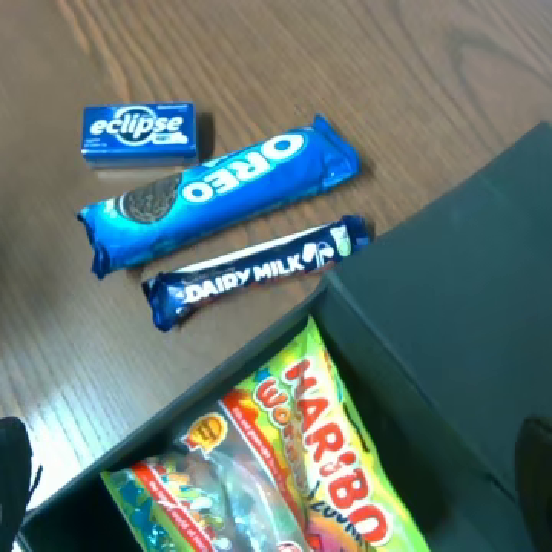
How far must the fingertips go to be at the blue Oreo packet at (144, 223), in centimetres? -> Close to 22.4 centimeters.
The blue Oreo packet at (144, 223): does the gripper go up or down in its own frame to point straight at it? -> Move down.
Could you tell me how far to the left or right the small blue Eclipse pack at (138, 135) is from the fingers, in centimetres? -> Something like 8.7 centimeters to the left.
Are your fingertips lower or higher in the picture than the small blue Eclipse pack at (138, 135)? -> The fingertips are lower in the picture.
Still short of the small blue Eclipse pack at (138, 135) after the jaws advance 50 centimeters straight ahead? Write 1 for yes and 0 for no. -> 0
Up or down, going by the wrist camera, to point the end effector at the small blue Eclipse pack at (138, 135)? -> That's a move up.
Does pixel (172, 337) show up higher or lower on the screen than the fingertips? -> Pixel (172, 337) is higher in the picture.
